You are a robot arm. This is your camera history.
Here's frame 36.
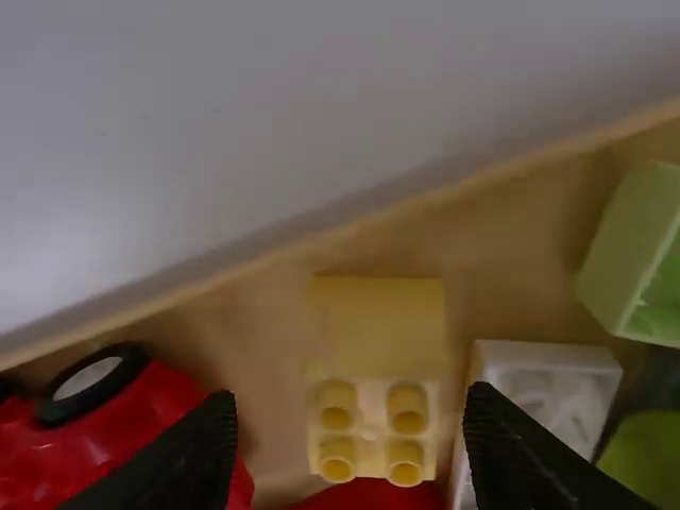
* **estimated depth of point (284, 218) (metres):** 0.105
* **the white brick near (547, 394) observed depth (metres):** 0.105
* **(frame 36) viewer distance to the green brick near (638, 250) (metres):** 0.081
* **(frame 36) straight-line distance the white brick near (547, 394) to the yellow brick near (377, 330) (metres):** 0.047
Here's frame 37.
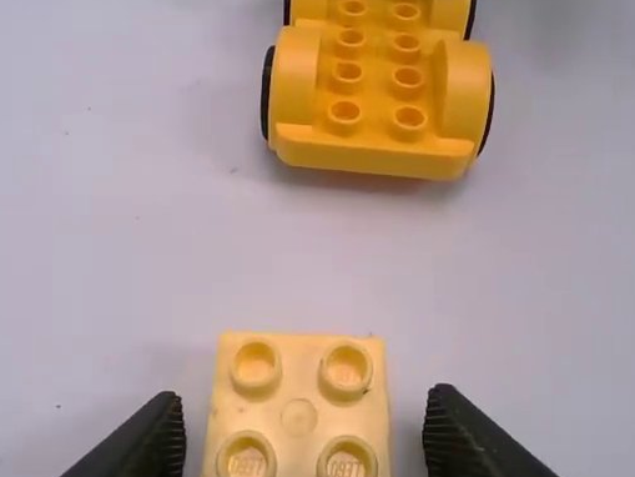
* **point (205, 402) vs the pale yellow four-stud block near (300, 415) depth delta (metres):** 0.021
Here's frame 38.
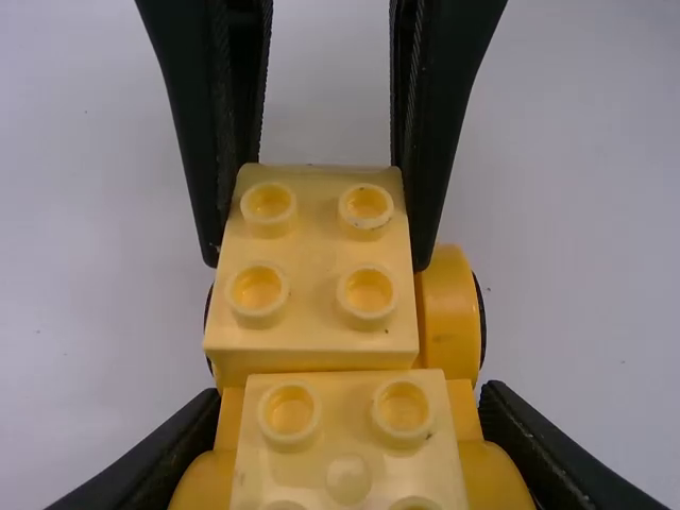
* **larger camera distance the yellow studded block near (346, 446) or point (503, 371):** point (503, 371)
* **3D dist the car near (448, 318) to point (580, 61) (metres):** 0.191
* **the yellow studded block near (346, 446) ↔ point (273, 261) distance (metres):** 0.030
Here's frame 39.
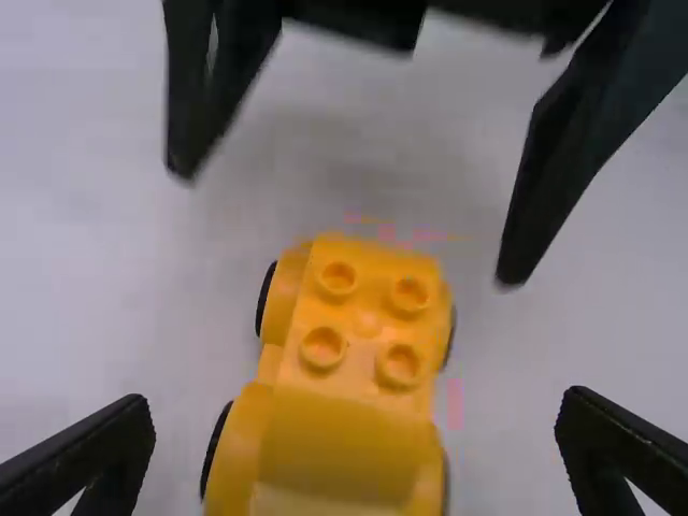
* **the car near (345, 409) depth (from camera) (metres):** 0.086
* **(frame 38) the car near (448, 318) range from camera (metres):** 0.081
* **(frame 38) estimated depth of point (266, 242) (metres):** 0.070
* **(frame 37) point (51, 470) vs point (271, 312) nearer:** point (51, 470)
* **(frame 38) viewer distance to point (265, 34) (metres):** 0.099
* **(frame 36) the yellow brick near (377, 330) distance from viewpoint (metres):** 0.100
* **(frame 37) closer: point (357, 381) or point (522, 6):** point (357, 381)
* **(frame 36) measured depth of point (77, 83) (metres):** 0.096
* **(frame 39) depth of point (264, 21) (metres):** 0.140
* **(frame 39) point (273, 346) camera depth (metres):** 0.122
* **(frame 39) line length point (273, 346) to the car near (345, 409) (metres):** 0.042
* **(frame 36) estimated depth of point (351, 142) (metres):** 0.096
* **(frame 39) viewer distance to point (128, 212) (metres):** 0.170
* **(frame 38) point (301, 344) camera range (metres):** 0.062
